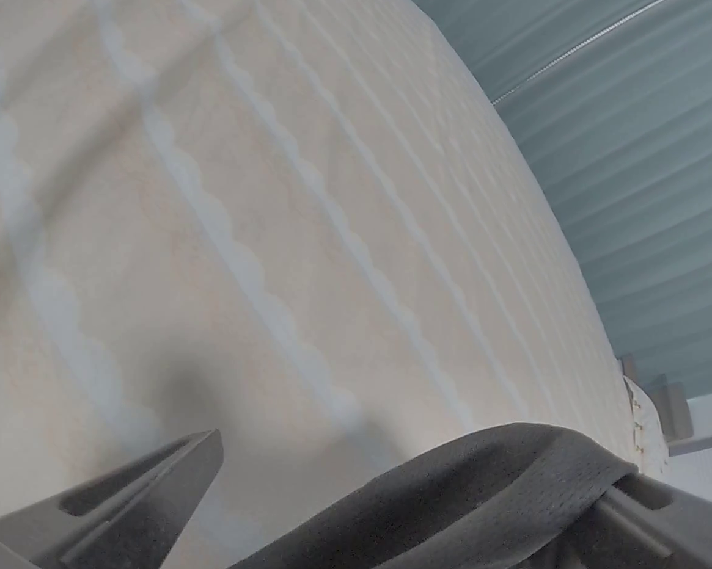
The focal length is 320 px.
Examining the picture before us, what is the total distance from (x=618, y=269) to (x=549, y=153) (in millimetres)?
574

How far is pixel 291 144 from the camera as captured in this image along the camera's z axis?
19.1cm

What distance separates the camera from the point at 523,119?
1.084 meters

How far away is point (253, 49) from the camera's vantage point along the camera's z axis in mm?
197

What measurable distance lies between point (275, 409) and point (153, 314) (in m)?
0.064

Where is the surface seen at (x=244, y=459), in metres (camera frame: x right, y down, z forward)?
(-0.045, 0.070, 0.114)

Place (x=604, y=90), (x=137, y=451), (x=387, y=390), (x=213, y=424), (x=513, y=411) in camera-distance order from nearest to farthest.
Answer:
(x=137, y=451) → (x=213, y=424) → (x=387, y=390) → (x=513, y=411) → (x=604, y=90)

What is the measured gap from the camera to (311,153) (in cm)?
20.1

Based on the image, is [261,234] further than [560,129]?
No

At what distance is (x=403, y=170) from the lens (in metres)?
0.278

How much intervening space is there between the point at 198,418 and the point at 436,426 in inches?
5.72

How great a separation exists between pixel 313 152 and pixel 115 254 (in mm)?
139

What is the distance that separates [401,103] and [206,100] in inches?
9.91

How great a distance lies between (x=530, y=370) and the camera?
1.081 ft

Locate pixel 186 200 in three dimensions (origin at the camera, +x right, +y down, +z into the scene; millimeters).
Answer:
(-78, -38, 133)

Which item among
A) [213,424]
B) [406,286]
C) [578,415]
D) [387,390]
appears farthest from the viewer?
[578,415]

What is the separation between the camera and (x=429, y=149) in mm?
339

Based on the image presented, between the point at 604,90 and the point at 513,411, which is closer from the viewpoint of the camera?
the point at 513,411

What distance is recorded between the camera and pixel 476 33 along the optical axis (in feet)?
3.308

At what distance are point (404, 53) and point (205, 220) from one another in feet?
1.570

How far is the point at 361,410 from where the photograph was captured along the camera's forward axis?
159mm

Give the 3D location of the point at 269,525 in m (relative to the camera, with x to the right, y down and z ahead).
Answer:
(-0.036, 0.098, 0.108)
